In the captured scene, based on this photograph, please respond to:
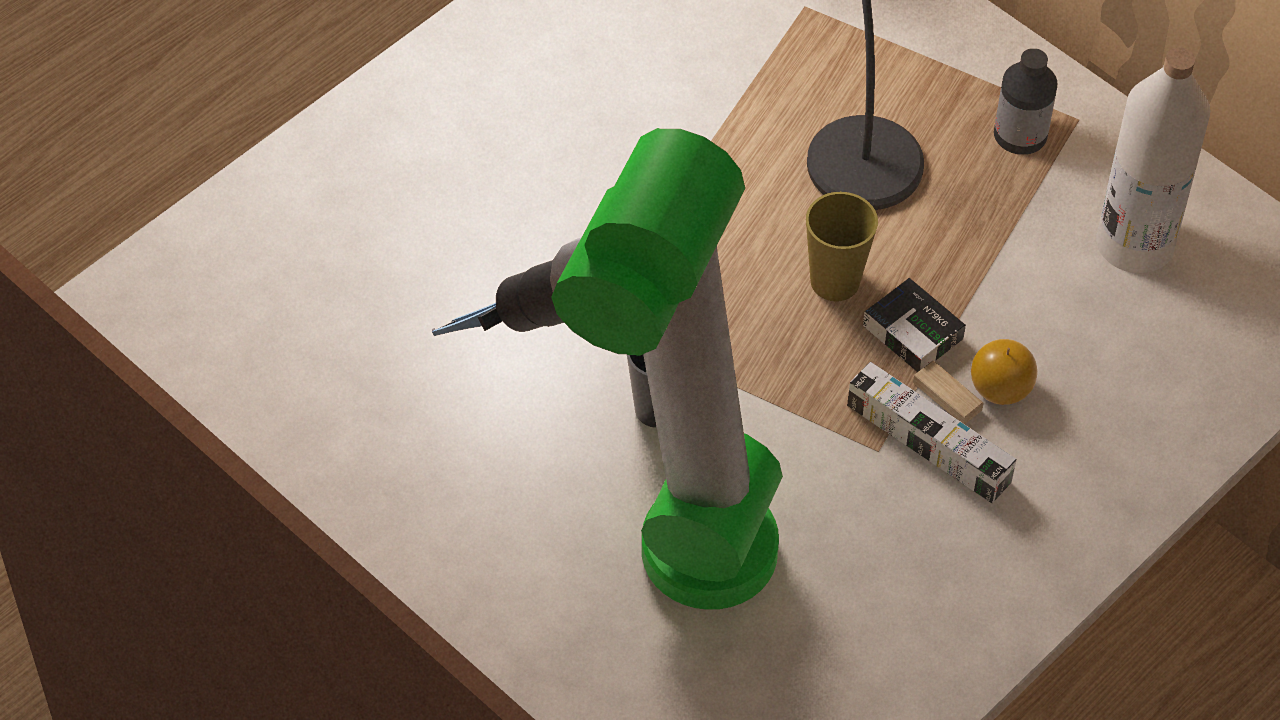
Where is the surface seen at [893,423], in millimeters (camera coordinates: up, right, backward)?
(-67, 268, -3152)

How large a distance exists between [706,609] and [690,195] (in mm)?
585

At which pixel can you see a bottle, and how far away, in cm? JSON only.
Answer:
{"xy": [1154, 167], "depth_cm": 315.3}

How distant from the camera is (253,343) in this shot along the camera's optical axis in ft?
10.603

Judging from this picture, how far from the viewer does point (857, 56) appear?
11.415ft

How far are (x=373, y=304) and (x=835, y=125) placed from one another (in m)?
0.570

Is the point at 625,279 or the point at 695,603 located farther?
the point at 695,603

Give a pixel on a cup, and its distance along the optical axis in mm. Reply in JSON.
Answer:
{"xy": [839, 243], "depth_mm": 3277}

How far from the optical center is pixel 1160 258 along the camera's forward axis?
3289 mm

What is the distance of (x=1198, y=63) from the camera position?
351.8 cm

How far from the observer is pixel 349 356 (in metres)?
3.224

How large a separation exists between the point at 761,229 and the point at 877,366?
9.90 inches

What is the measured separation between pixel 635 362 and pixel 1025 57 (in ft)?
1.887

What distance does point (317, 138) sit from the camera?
3.399 metres

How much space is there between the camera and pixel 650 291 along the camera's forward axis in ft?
8.668

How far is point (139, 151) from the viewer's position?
4.442 metres

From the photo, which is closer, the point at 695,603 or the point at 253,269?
the point at 695,603

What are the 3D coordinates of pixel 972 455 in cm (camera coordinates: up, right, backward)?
(-10.0, 34.7, -310.4)

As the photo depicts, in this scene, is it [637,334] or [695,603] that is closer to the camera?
[637,334]
